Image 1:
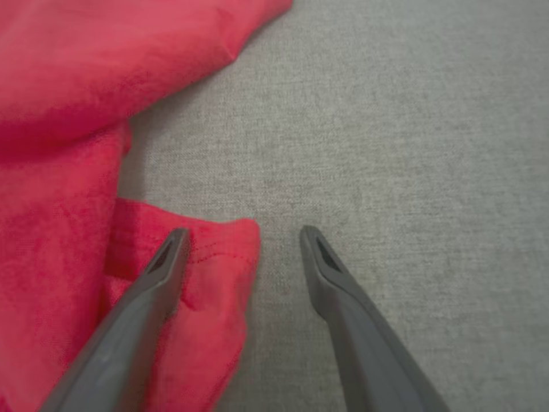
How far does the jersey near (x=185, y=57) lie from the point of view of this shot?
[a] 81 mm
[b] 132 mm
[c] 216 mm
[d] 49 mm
[b]

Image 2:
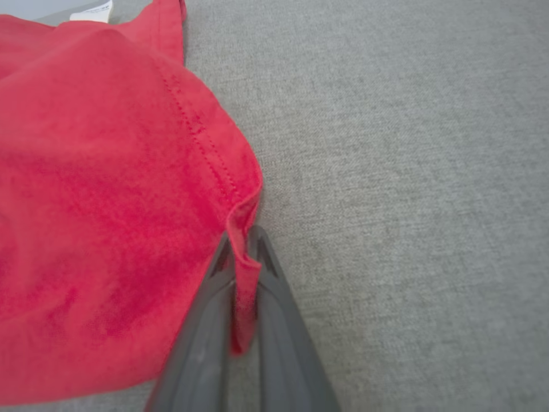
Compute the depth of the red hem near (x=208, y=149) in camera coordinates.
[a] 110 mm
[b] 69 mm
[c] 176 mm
[a]

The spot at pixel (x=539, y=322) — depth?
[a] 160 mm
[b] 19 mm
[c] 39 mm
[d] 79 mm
[d]

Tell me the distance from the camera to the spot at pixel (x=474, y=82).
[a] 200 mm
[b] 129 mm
[b]

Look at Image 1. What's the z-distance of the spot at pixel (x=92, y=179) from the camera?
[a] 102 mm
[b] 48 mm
[a]

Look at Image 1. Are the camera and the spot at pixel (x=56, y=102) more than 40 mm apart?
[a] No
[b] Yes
[b]

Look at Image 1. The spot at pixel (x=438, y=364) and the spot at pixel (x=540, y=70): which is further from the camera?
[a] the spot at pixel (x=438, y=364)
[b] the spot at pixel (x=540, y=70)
[b]

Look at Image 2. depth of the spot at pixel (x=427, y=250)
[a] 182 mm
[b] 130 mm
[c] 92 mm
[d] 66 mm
[c]

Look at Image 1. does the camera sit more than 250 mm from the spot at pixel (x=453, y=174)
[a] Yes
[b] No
[b]

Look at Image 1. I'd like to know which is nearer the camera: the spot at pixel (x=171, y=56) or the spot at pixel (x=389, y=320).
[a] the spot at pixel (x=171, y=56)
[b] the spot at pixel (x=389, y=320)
[b]

